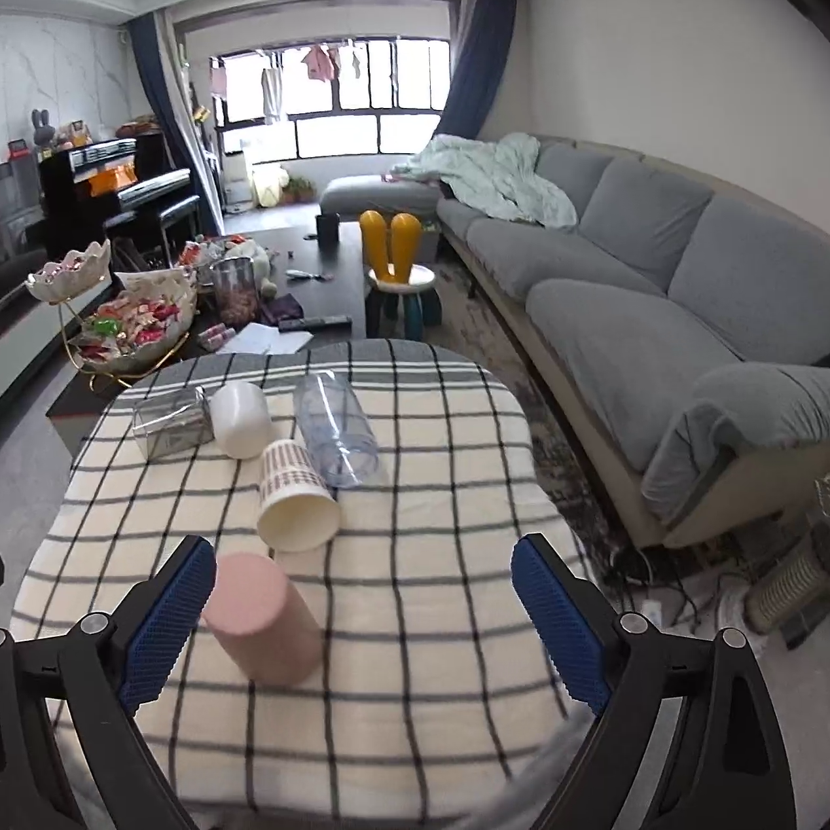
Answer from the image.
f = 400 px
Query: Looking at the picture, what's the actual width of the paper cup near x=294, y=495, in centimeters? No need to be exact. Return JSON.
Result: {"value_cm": 6}
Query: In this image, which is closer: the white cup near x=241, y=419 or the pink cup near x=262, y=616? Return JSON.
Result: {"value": "pink cup"}
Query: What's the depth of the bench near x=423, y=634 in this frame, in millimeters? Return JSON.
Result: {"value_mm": 294}
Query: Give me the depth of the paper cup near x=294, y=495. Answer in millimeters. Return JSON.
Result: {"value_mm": 322}
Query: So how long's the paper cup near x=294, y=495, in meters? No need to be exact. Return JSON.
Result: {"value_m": 0.10}
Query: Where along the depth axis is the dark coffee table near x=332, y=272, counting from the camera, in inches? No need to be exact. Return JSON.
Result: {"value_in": 44}
